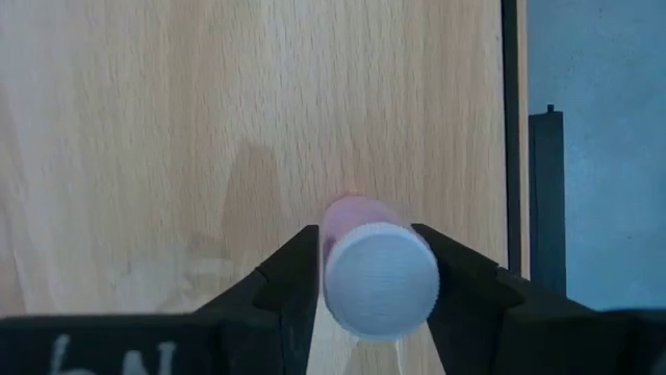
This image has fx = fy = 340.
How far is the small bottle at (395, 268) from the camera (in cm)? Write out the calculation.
Actual span: about 2.5 cm
Edges: (323, 268), (437, 268)
Span in pixels = 437 - 323 = 114 px
Distance from the camera = focal length * actual span / span in pixels = 340 * 2.5 / 114 = 7.5 cm
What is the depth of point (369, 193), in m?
0.135
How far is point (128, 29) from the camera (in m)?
0.122
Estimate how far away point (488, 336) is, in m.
0.065
